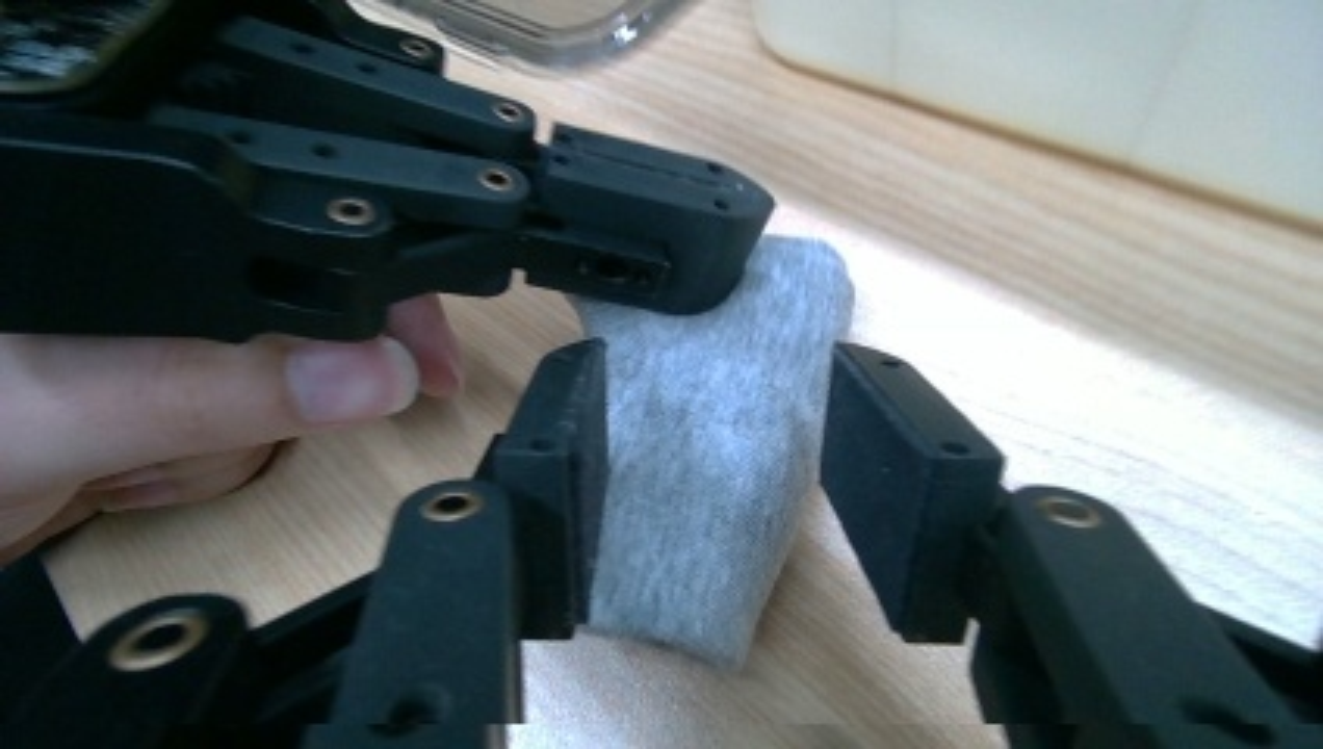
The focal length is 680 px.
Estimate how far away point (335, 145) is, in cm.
9.6
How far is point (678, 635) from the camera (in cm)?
9.1
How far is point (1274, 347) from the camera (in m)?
0.125
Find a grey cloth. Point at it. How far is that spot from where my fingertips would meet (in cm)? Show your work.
Where the fingertips would meet: at (714, 413), depth ≈ 11.2 cm
Grey cloth: at (719, 372), depth ≈ 10.8 cm
Forward = object depth − fingertip depth = 10.8 − 11.2 = -0.4 cm
Right of the fingertips ≈ 0.0 cm
Down from the fingertips ≈ -0.7 cm
Total distance = √(forward² + right² + down²) = √((-0.4)² + 0.0² + (-0.7)²) = 0.8 cm
